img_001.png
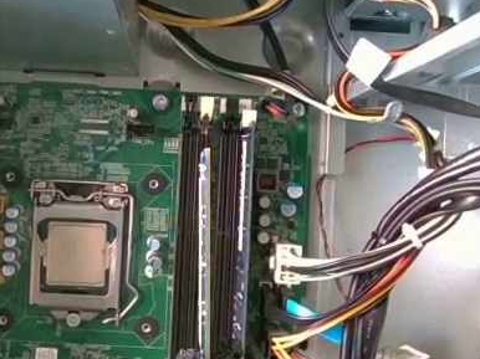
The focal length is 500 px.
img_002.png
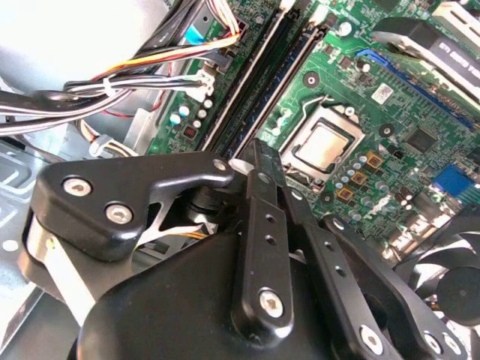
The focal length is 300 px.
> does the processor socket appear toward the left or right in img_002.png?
right
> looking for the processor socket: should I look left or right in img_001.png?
left
